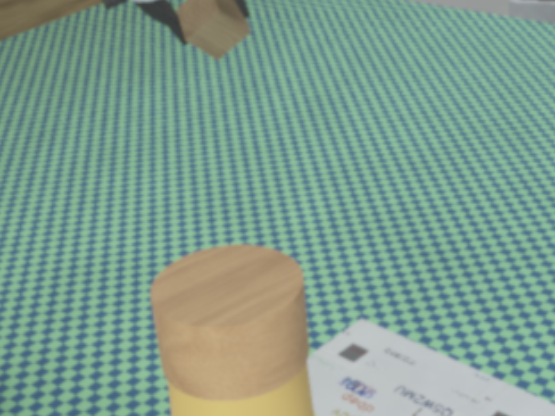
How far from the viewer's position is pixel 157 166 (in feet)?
3.185

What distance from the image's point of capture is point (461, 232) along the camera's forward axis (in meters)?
0.821

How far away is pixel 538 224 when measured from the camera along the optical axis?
0.823 meters

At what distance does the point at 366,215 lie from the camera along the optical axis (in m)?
0.859

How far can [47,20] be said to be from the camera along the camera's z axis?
137.1 centimetres

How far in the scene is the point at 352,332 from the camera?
71.7cm

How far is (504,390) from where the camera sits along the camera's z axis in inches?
25.55

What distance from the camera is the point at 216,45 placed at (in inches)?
30.72

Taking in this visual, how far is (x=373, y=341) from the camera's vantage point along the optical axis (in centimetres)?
70.5
